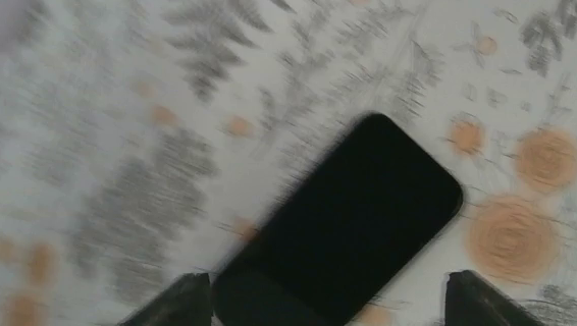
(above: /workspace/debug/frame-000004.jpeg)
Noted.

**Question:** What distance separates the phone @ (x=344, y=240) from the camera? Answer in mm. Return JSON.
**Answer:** {"answer_mm": 233}

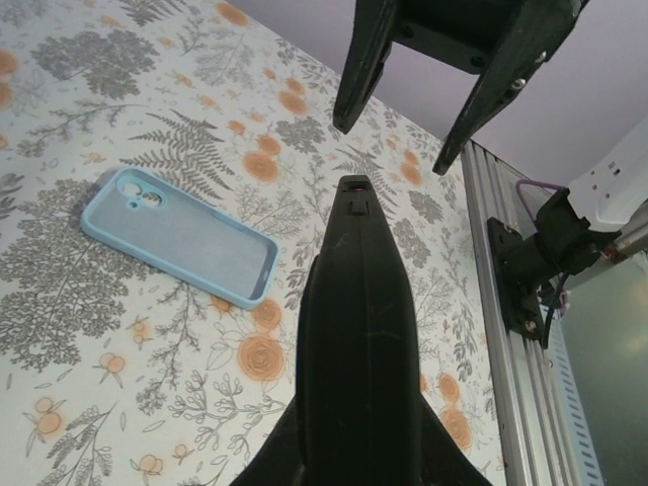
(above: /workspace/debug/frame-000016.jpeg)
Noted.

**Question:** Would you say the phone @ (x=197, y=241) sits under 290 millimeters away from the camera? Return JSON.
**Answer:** {"answer": false}

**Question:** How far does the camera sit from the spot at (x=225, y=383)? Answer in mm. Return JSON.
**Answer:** {"answer_mm": 326}

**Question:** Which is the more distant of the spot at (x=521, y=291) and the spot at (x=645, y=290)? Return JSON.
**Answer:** {"answer": "spot at (x=645, y=290)"}

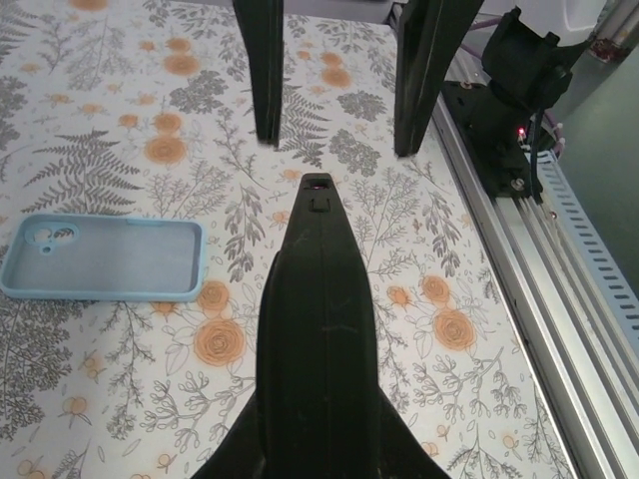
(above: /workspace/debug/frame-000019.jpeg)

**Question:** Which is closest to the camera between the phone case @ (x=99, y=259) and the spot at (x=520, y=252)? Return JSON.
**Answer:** {"answer": "phone case @ (x=99, y=259)"}

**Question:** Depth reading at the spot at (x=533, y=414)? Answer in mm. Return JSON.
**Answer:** {"answer_mm": 357}

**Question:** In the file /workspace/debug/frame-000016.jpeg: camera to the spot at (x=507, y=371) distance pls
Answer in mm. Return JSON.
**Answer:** {"answer_mm": 493}

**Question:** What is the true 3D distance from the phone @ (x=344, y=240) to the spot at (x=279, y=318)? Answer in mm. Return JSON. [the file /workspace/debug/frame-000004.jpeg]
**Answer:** {"answer_mm": 55}

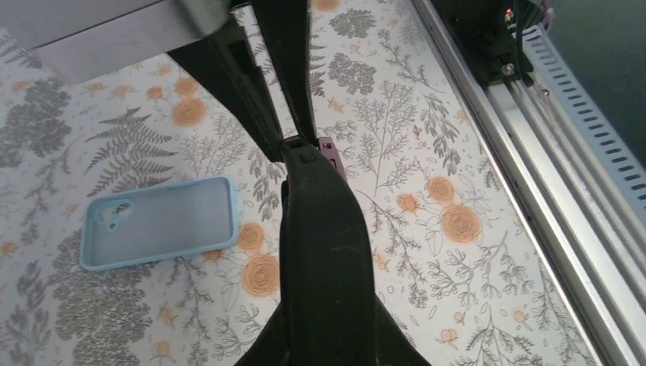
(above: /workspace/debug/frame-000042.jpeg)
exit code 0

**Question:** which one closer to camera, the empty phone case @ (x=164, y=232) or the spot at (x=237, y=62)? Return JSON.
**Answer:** {"answer": "spot at (x=237, y=62)"}

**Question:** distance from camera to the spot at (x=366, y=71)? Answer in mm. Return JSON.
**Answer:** {"answer_mm": 418}

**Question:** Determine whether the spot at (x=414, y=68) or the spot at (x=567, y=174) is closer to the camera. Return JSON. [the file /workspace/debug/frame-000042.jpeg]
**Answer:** {"answer": "spot at (x=567, y=174)"}

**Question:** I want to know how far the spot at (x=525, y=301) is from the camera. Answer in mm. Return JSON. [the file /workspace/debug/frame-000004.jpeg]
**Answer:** {"answer_mm": 202}

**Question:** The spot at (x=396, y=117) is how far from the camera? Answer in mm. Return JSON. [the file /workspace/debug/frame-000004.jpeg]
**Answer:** {"answer_mm": 234}

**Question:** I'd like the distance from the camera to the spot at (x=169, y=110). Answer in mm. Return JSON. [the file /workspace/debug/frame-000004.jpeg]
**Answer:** {"answer_mm": 295}

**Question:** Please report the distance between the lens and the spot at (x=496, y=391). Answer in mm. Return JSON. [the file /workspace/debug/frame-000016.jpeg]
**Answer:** {"answer_mm": 481}

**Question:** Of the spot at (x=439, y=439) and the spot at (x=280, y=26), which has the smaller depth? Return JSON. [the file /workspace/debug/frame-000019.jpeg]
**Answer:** {"answer": "spot at (x=280, y=26)"}

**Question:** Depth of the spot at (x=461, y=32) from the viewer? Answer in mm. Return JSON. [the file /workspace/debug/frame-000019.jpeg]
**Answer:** {"answer_mm": 146}

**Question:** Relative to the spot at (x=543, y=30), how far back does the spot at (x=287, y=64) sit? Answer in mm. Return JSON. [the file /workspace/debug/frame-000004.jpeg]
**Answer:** {"answer_mm": 55}

